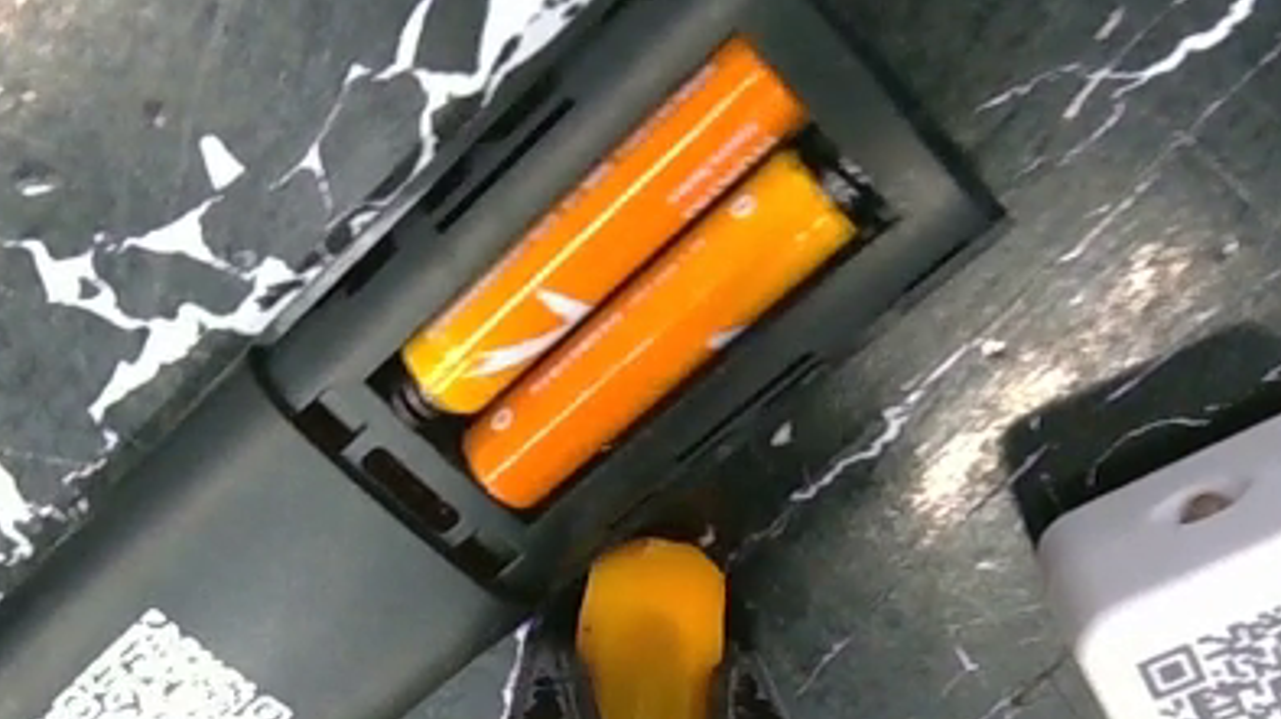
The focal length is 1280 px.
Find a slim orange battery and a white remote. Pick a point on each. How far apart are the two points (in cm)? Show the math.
Slim orange battery: pixel (713, 131), depth ≈ 10.6 cm
White remote: pixel (1259, 606), depth ≈ 12.1 cm
Difference in the image plane ≈ 6.6 cm
Depth difference = 12.1 − 10.6 = 1.5 cm
Total distance = √(difference in the image plane² + depth difference²) = √(6.6² + 1.5²) = 6.8 cm
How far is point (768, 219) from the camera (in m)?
0.110
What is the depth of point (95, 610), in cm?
12.9
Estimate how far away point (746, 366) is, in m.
0.119
